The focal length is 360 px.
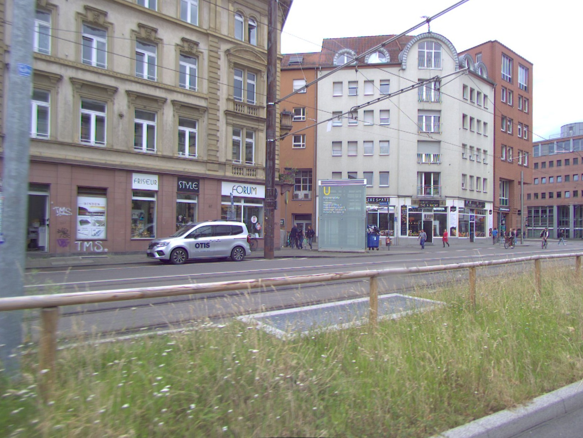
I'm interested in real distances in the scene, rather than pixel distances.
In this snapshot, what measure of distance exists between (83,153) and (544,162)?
285 ft

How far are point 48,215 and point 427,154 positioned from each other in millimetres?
31659

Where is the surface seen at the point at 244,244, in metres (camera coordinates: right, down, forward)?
(-2.18, 1.13, 16.77)

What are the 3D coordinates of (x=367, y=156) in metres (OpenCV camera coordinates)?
(7.63, -5.98, 35.61)

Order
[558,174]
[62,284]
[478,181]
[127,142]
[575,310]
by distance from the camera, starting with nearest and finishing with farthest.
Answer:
[575,310]
[62,284]
[127,142]
[478,181]
[558,174]

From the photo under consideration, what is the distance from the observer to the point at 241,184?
21.7 m

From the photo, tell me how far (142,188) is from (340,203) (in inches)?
455

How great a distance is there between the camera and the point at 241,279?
9.53 meters

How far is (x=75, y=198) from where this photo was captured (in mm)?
16912

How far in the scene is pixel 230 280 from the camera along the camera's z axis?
951 centimetres

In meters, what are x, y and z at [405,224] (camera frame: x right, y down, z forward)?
(11.12, 0.50, 34.80)

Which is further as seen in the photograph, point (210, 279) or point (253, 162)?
point (253, 162)

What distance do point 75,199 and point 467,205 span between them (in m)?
34.8

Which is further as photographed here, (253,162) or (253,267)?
(253,162)

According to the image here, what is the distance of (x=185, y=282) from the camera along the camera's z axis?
8951 millimetres

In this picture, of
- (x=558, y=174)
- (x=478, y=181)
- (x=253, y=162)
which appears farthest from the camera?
(x=558, y=174)

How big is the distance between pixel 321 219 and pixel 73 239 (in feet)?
44.1

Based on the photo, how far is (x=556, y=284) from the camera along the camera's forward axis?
7.38m

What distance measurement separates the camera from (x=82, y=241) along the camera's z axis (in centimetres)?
1688

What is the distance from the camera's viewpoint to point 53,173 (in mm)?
16276

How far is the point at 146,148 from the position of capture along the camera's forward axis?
1886cm

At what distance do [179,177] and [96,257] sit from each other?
588 cm

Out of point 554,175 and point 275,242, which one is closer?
point 275,242
